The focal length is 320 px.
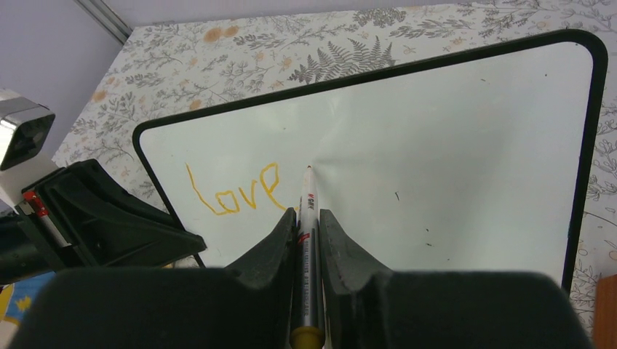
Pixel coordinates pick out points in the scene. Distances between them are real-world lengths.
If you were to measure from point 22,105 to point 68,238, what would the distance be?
0.332 feet

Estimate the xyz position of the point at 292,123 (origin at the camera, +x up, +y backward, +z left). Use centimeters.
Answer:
(3.6, -21.1, 1.3)

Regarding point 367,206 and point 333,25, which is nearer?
point 367,206

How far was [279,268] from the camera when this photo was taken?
7.9 centimetres

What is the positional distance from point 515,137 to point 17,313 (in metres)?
0.624

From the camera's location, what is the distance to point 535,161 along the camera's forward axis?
197 mm

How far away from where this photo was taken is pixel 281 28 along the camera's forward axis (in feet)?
1.749

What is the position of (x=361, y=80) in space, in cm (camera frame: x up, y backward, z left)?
(5.9, -19.0, -3.0)

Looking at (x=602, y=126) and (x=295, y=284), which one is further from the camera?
(x=602, y=126)

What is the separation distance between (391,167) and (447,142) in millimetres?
38

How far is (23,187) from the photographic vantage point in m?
0.225

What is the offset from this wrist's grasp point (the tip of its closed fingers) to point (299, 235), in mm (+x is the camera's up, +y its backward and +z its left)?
(-5, 23, 4)

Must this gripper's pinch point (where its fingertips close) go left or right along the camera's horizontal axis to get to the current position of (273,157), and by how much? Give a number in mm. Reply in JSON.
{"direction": "left", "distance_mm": 27}

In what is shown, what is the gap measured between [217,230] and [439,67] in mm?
208

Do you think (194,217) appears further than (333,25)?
No

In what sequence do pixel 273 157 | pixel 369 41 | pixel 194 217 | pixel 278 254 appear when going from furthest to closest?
pixel 369 41, pixel 194 217, pixel 273 157, pixel 278 254

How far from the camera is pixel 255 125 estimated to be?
216mm

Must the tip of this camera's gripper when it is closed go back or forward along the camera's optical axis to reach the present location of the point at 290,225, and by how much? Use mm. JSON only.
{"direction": "back", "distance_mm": 31}

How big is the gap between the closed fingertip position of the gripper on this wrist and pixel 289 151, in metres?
0.082

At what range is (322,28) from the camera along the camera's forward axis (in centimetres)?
50.2

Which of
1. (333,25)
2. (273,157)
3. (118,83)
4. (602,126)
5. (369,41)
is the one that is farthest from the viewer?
(118,83)

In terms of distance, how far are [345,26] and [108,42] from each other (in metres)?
0.550

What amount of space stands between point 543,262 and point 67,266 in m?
0.356

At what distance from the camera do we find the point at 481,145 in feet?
0.649

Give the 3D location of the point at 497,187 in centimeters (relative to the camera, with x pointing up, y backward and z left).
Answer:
(-0.6, -21.0, -12.5)

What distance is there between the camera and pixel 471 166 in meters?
0.206

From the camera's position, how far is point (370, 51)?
0.450 meters
